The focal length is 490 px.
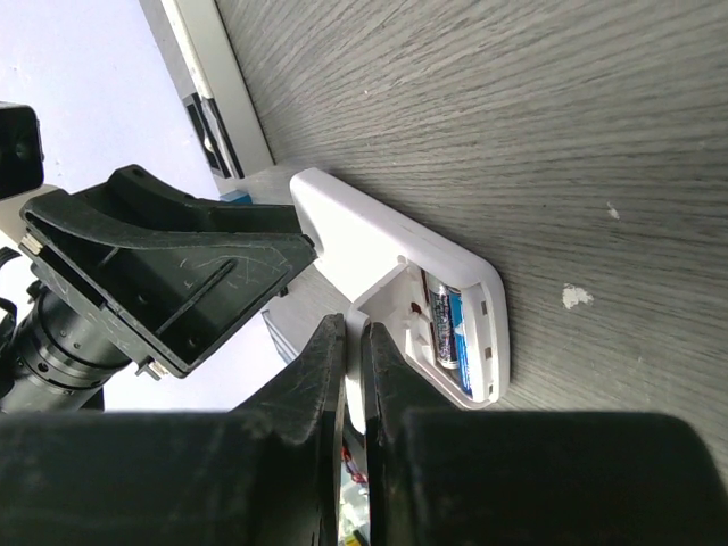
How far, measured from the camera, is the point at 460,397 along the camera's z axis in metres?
0.163

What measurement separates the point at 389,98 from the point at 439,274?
0.059 meters

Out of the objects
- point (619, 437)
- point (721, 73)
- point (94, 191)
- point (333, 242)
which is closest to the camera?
point (619, 437)

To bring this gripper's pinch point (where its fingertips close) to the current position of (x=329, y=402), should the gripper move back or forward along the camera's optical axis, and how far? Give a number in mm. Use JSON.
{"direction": "back", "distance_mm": 65}

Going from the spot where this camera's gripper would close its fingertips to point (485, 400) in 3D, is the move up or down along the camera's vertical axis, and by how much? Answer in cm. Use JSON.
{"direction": "down", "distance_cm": 2.4}

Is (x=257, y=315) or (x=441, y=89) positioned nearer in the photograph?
(x=441, y=89)

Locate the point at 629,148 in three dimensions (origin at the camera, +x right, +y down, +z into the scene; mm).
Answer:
(48, -22, 88)

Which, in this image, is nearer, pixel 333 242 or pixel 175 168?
pixel 333 242

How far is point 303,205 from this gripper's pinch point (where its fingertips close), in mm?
94

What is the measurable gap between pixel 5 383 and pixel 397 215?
223 mm

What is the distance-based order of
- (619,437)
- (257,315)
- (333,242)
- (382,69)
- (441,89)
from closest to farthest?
(619,437), (441,89), (382,69), (333,242), (257,315)

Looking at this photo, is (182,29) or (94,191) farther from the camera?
(182,29)

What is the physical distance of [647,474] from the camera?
0.105ft

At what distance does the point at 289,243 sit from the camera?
8.49 inches

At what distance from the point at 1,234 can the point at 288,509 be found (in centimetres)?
23.1

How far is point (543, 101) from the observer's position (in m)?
0.101

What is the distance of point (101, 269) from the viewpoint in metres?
0.211

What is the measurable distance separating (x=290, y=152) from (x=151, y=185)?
7.7 centimetres

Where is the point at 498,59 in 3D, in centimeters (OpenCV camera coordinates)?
(3.0, -4.7, 10.7)

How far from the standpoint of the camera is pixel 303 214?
231 millimetres

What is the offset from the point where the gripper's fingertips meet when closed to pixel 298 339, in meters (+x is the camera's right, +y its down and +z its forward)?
(-0.071, 0.058, 0.407)

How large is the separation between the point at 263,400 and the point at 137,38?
0.693 meters

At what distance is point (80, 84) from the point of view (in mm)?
618

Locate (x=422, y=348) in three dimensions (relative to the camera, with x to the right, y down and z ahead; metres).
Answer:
(0.020, 0.026, 0.168)

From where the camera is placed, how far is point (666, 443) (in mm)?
34

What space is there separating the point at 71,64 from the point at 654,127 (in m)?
0.712

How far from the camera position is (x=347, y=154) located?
0.205m
